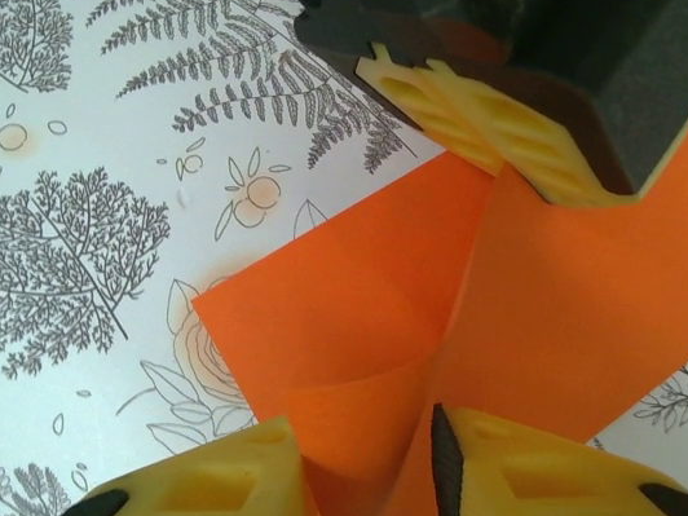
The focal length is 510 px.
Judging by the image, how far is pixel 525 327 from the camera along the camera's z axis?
0.474ft

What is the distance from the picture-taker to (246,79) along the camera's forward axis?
0.558ft

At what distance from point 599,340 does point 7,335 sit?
0.172m

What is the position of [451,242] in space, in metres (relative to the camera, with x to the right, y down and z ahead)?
(0.034, -0.005, 0.155)

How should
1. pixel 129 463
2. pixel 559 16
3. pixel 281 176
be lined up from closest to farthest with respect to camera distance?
1. pixel 559 16
2. pixel 129 463
3. pixel 281 176

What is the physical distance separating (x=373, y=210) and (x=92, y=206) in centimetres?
8.7

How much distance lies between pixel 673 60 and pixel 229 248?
12.5cm

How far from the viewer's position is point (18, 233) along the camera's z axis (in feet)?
0.514

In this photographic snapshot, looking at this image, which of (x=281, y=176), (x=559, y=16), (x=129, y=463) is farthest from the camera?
(x=281, y=176)

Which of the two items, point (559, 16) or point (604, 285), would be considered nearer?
point (559, 16)

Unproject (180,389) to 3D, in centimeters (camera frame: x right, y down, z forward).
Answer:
(-4.6, 3.7, 14.7)

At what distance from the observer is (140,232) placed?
0.157m

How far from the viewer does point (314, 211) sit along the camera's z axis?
0.159 m

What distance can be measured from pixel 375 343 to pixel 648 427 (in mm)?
85

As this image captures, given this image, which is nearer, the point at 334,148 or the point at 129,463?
the point at 129,463

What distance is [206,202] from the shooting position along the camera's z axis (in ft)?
0.524

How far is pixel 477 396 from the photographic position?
14.0cm

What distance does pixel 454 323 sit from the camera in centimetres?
14.5

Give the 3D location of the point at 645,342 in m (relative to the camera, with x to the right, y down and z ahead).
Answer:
(0.091, 0.025, 0.146)

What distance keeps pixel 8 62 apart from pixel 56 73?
1.6 centimetres

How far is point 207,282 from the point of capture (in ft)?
0.504

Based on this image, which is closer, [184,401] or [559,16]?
[559,16]

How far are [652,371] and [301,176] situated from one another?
122 millimetres
